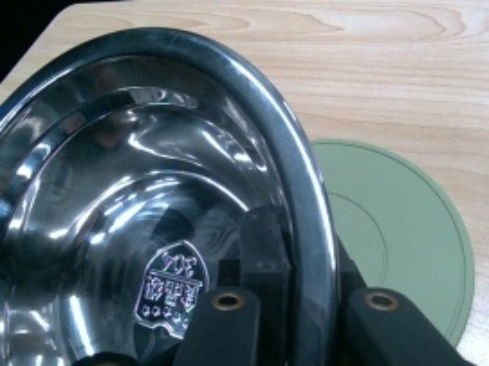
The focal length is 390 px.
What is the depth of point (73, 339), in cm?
17.1
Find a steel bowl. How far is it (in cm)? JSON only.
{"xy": [100, 235], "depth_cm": 17.7}
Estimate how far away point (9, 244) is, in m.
0.171
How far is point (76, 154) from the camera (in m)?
0.170
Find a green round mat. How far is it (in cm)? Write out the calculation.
Pixel: (397, 235)
Endpoints: (346, 141), (462, 327)
Size in the image = sqrt((462 - 346)**2 + (327 - 141)**2) = 219 px
True size ~ 12.0 cm
Depth = focal length * true size / size in the image = 390 * 12.0 / 219 = 21.4 cm
